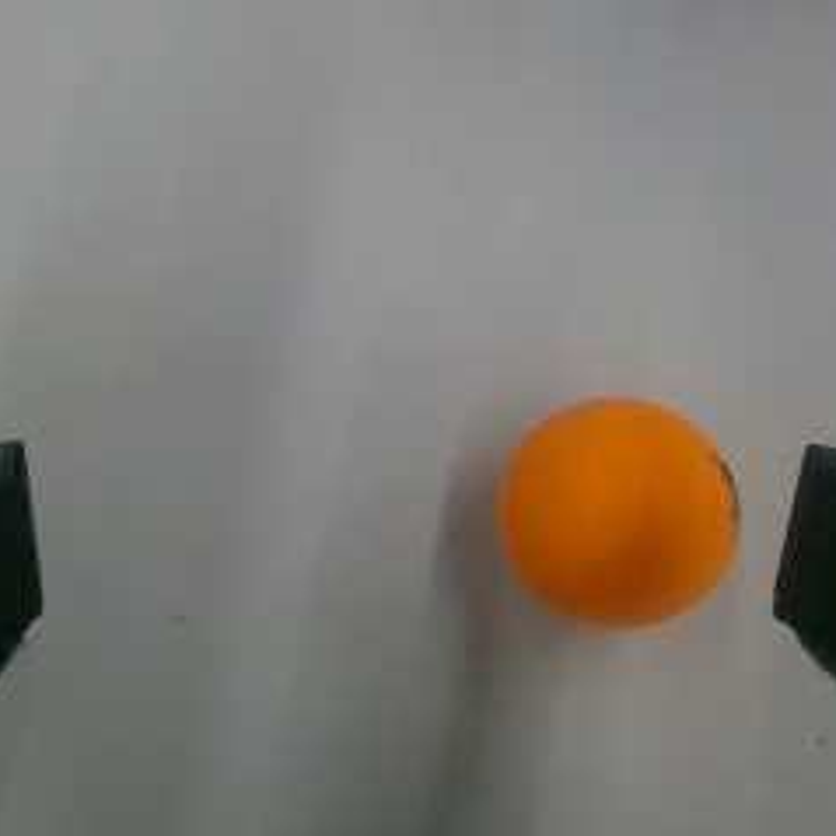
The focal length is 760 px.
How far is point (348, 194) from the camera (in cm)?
18.0
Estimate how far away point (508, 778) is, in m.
0.148
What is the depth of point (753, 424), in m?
0.157
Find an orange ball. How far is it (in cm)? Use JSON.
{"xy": [620, 512], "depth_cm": 12.1}
